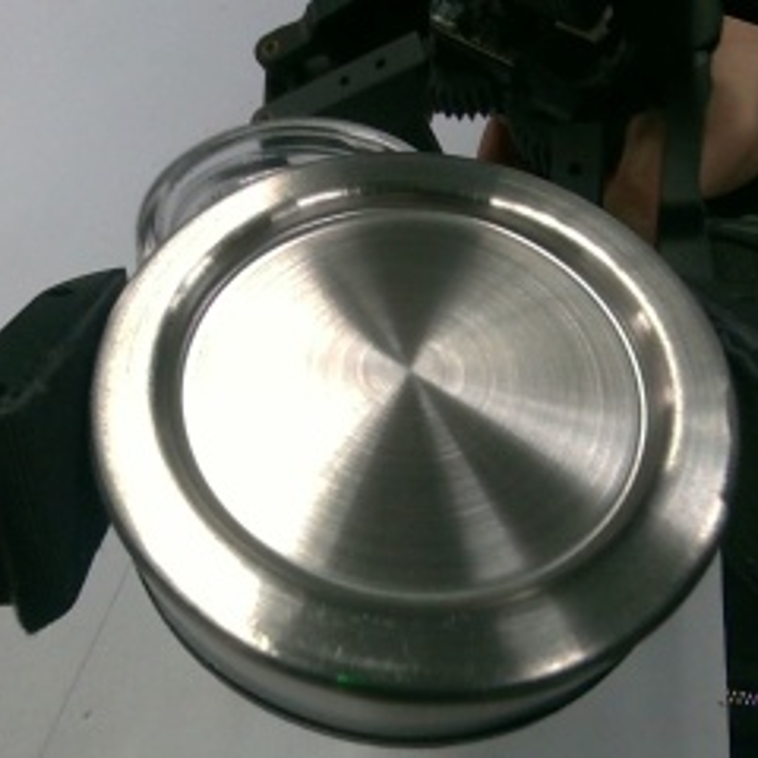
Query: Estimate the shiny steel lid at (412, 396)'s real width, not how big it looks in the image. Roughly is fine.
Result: 7 cm
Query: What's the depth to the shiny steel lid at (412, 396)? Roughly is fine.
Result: 8 cm
